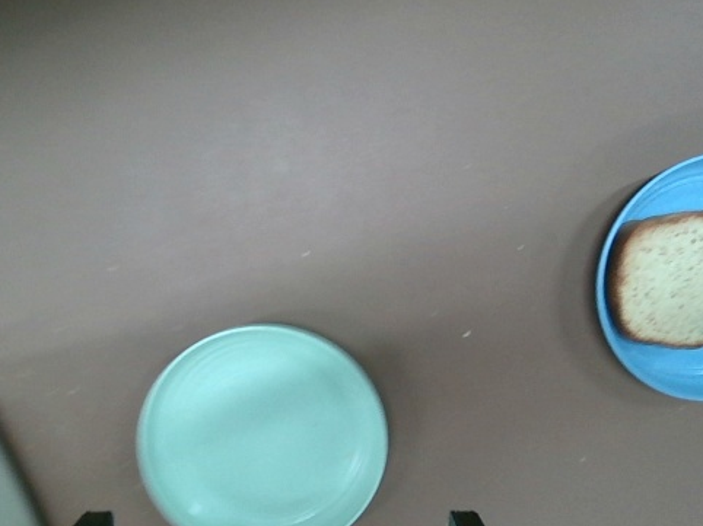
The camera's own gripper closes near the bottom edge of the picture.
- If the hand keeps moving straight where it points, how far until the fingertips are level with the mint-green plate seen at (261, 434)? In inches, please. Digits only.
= 12.0
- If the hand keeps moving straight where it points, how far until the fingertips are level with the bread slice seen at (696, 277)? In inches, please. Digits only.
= 11.2
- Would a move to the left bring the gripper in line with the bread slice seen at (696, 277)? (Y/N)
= N
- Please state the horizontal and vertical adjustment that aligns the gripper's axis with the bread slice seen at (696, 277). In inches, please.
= right by 12.1, then up by 2.5
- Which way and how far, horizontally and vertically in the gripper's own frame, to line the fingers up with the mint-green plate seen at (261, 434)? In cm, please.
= left by 3.9, then down by 7.0
